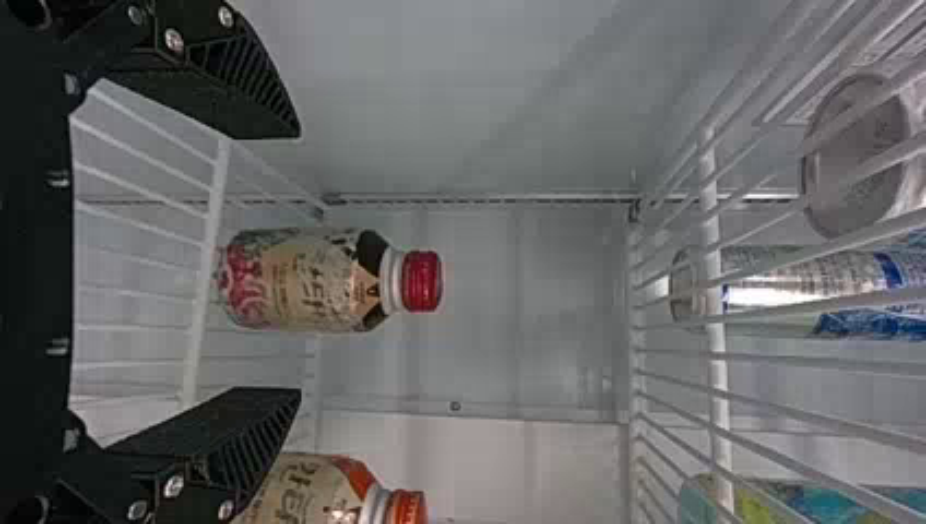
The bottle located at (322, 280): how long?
13.2 centimeters

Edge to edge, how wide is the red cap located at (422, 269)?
2.3 centimeters

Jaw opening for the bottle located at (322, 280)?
6.0 centimeters

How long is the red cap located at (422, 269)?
3.5 centimeters

